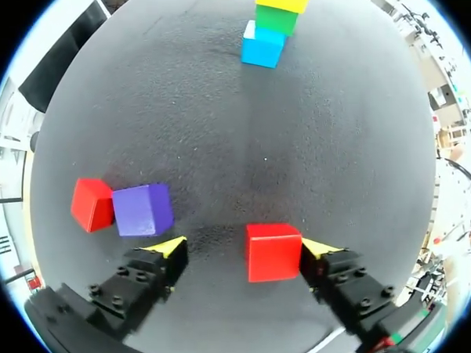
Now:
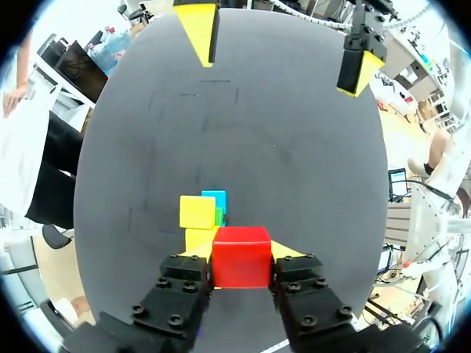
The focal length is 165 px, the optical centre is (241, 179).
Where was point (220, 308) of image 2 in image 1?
[241, 164]
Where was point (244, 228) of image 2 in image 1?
moved
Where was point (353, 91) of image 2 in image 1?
moved
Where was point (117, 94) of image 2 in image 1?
out of view
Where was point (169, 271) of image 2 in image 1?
on the gripper
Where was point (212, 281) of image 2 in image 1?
on the gripper
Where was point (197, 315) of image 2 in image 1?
on the gripper
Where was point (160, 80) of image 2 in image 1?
out of view
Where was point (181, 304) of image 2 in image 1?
on the gripper
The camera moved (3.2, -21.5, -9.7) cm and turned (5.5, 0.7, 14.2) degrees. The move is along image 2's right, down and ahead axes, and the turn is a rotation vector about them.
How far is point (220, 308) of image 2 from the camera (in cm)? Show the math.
Match in image 1: (241, 164)
Lens distortion: too large to triangulate
Depth by eye ≈ 21.2 cm
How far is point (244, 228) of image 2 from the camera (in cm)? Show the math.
Match in image 1: it moved, so can't triangulate
Depth by eye ≈ 10.8 cm
